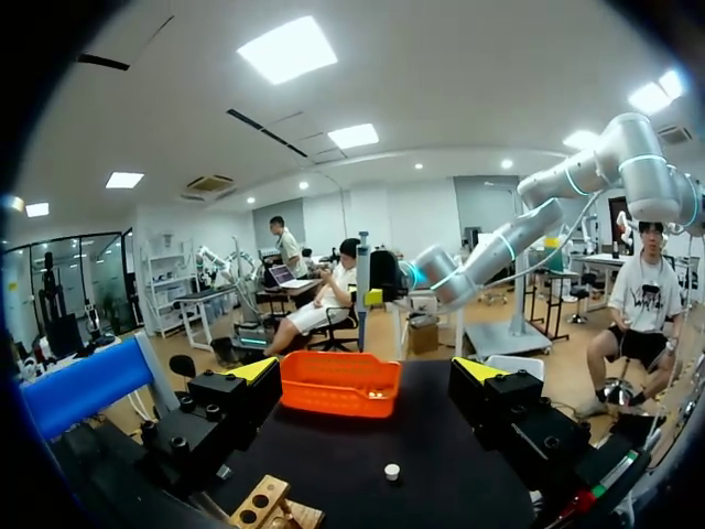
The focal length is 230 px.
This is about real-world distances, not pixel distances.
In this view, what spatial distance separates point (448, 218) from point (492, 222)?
108.3 cm

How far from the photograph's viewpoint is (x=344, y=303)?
2.181 metres

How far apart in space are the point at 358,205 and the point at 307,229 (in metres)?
1.455

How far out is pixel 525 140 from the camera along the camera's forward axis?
101.75 inches

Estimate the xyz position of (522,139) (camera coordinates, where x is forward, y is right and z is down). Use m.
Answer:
(2.574, 2.513, -2.150)

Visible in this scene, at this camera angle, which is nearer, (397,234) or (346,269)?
(346,269)

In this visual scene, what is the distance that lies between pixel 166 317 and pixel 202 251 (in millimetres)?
2226

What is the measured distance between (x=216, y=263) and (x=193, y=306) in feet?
7.356

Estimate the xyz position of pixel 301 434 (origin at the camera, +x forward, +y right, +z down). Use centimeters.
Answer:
(37.9, -12.4, 31.9)

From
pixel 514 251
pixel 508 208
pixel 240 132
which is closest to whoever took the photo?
pixel 514 251

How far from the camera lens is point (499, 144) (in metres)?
2.964

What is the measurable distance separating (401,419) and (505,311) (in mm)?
3294

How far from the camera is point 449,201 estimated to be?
4.820 meters

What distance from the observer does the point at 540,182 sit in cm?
45.6

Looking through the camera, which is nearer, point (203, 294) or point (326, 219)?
point (203, 294)

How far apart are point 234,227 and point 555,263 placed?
6.623 m

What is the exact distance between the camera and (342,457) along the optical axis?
317mm

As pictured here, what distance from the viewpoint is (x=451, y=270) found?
586 mm

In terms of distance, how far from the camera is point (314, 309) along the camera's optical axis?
85.91 inches

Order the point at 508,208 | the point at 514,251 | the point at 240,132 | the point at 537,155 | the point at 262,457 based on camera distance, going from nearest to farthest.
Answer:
the point at 262,457, the point at 514,251, the point at 240,132, the point at 537,155, the point at 508,208

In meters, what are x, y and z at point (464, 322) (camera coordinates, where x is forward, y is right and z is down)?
(2.894, 1.356, 0.626)

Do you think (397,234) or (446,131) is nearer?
(446,131)

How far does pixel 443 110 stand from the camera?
2.134 metres
